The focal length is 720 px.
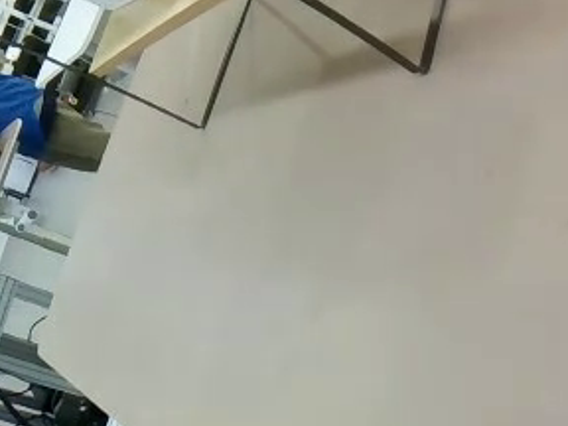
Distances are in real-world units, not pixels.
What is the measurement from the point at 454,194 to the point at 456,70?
10.6cm

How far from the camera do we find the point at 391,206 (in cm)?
52.6

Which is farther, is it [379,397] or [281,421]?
[281,421]

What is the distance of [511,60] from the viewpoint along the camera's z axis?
1.562 ft

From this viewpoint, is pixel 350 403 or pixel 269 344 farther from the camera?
pixel 269 344

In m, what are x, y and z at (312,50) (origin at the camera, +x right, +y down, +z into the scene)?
(0.032, -0.164, 0.716)

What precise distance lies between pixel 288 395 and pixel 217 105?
0.421 m

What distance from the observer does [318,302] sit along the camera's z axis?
1.808 ft

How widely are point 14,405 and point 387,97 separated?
2.211 m

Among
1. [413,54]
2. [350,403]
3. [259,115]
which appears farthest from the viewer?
[259,115]

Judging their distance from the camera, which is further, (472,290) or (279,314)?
(279,314)

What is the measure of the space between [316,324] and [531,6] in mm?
284

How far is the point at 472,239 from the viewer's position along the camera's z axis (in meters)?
0.447

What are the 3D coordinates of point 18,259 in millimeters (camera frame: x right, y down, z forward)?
(-1161, 186, 3011)

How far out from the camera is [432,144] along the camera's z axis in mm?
514

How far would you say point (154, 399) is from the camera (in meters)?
0.709

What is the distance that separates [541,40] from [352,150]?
19.1cm

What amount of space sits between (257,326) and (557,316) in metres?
0.295

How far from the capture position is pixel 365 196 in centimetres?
55.5

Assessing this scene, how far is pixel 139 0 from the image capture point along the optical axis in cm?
68.0

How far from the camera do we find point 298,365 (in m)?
0.540

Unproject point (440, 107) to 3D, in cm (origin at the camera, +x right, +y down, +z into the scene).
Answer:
(11.6, -7.9, 52.2)

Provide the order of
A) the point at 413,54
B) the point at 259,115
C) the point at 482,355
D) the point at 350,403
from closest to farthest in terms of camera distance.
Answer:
the point at 482,355, the point at 350,403, the point at 413,54, the point at 259,115
